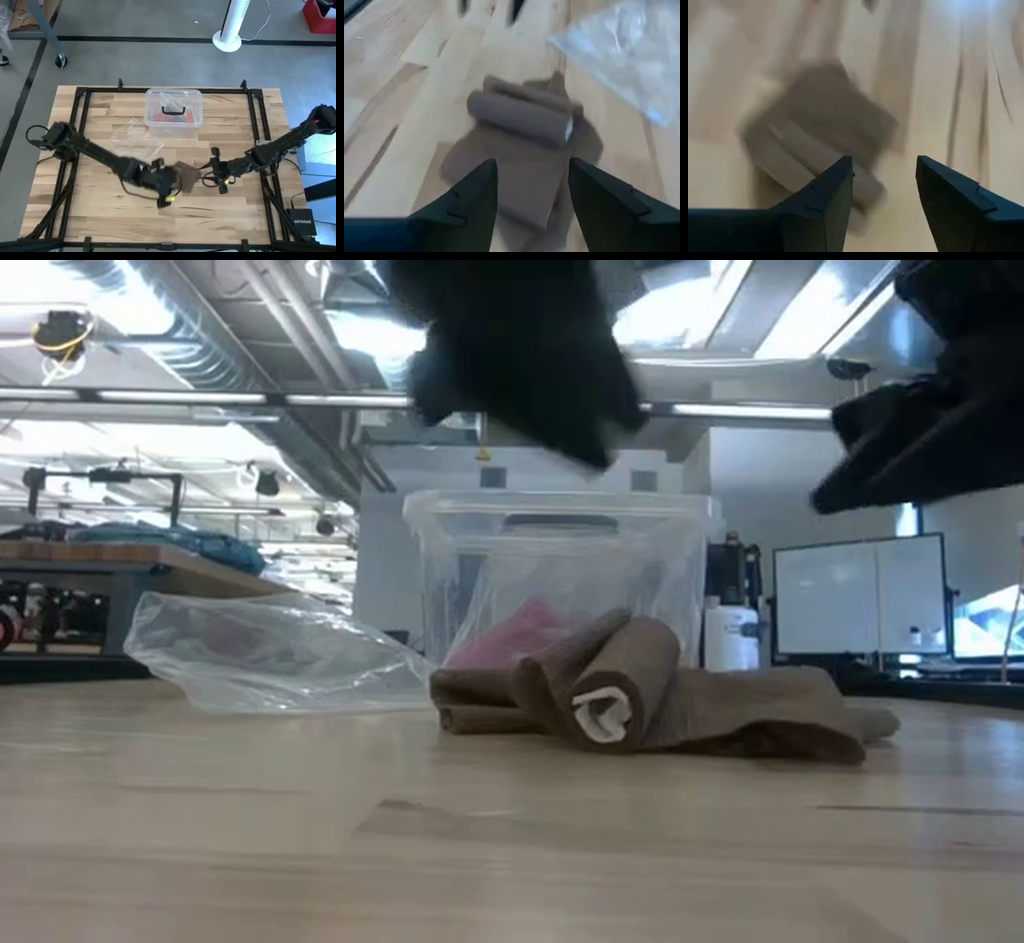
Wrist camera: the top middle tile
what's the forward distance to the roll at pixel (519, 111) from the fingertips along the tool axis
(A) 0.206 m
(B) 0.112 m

B

